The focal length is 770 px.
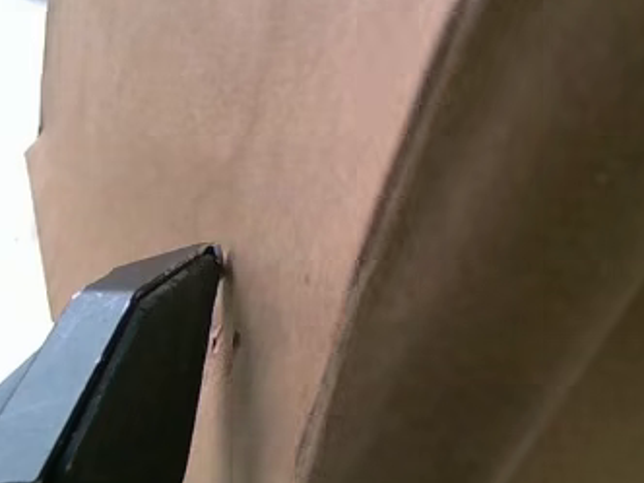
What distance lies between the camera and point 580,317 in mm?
63

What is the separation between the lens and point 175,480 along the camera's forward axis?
0.090 meters

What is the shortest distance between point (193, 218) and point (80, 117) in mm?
83

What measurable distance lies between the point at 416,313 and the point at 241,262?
40 millimetres

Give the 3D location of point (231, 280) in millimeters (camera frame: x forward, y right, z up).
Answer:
(100, -11, -5)

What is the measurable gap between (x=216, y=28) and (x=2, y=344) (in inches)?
4.64

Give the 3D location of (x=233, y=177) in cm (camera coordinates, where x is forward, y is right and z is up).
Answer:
(10.3, -1.1, 0.8)

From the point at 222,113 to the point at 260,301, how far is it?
1.37 inches

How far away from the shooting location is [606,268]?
0.199ft

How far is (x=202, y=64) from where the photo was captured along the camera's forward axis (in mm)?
117

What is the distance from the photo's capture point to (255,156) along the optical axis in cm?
9.9

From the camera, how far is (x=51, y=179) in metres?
0.208

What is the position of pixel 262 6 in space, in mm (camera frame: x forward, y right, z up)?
(98, -7, 30)

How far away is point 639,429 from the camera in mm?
71

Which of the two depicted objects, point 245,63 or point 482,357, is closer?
point 482,357

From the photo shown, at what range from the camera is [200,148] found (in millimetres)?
116

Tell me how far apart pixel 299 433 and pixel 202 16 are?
0.071 meters

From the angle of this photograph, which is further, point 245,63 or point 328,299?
point 245,63

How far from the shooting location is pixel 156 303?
0.083 m
